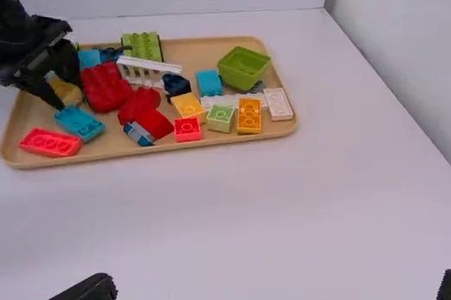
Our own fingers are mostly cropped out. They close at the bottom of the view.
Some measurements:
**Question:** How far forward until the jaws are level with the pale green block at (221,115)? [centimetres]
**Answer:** 38.1 cm

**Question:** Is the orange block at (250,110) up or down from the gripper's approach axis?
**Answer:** down

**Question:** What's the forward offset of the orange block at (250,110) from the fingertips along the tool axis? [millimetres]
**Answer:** 396 mm

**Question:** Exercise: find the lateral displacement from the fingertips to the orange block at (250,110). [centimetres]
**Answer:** 4.0 cm left

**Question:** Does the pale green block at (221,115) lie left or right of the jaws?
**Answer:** left

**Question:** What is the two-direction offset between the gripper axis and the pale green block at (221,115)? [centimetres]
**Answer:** 8.0 cm left and 6.8 cm down

